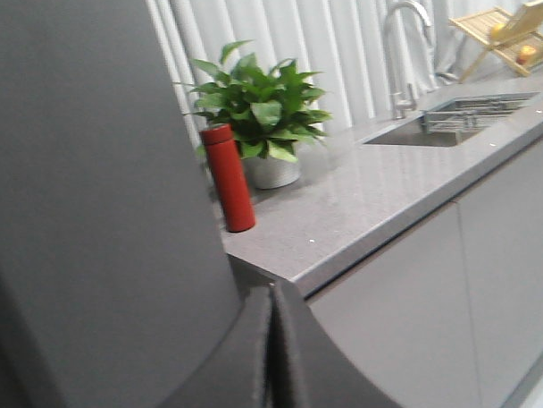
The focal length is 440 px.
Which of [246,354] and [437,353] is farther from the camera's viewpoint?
[437,353]

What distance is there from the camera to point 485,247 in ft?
3.57

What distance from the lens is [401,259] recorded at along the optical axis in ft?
2.94

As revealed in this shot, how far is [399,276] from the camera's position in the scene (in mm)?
901

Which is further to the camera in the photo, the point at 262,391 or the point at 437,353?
the point at 437,353

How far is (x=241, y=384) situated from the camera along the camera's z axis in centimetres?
7.1

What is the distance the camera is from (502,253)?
1152 millimetres

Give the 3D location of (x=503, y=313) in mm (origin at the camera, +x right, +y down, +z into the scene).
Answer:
(638, 300, 1219)

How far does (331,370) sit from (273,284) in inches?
1.62

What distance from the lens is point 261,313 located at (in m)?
0.10

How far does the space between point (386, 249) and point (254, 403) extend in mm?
844

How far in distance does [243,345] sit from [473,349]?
1.24 meters

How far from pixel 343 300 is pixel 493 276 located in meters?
0.55

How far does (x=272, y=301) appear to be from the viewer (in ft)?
0.34

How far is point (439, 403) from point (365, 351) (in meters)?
0.36

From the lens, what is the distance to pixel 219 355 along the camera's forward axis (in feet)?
0.27

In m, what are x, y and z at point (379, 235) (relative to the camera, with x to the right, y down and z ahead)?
(0.215, 0.063, 0.874)

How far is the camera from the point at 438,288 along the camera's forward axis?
99.6 cm

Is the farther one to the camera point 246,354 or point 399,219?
point 399,219

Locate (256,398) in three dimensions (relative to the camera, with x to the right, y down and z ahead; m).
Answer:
(-0.002, 0.029, 0.067)
